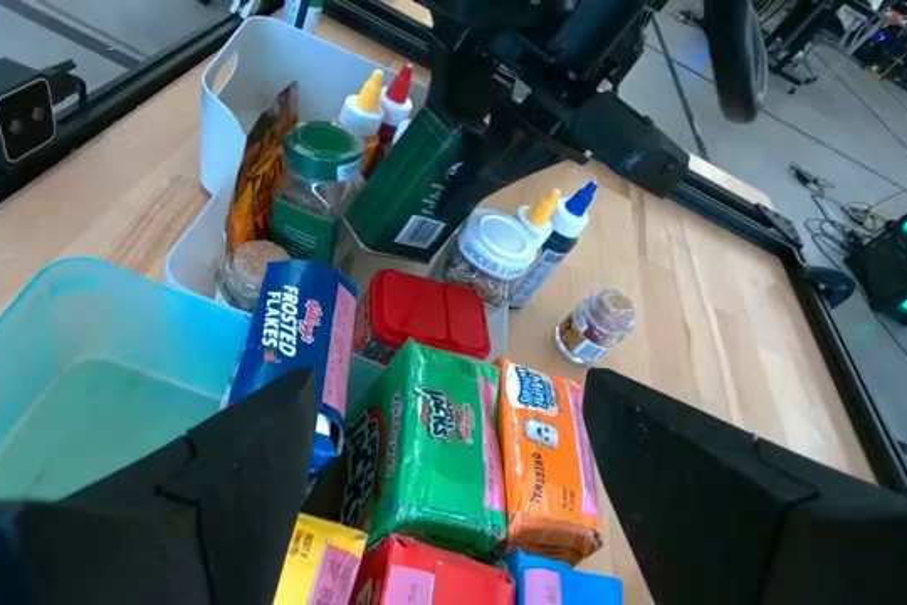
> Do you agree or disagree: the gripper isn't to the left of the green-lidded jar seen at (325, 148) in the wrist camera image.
agree
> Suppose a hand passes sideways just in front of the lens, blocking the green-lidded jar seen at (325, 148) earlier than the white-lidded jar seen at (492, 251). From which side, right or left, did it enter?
left
